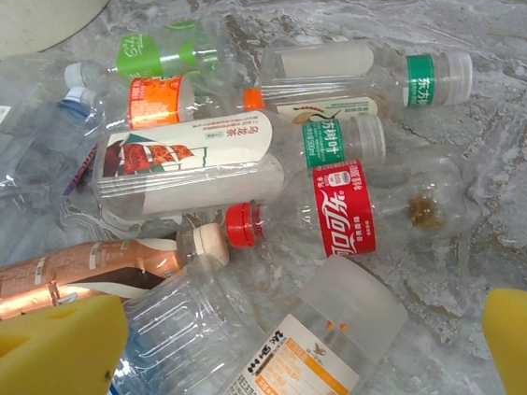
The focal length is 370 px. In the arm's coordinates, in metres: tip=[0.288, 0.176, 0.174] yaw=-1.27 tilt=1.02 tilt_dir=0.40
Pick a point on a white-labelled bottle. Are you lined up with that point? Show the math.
White-labelled bottle: at (217, 162)
Where the gripper would land if it went straight down: (339, 354)
Offset right in the picture ≈ -0.072 m
Offset up in the picture ≈ 0.116 m
Picture right, in the arm's axes = (cos(yaw), sin(yaw)) = (cos(-1.27), sin(-1.27)) = (0.296, -0.955)
Picture up, in the arm's axes = (-sin(yaw), cos(yaw)) = (0.955, 0.296)
Move = offset right · picture right + offset up · picture up = -0.072 · (0.296, -0.955) + 0.116 · (0.955, 0.296) = (0.089, 0.103) m
Target = tip + move = (0.288, 0.176) + (0.089, 0.103) = (0.377, 0.279) m
Distance to move = √(0.089² + 0.103²) = 0.136 m
Lined up (within 0.02 m)? 0.136 ≥ 0.02, so no
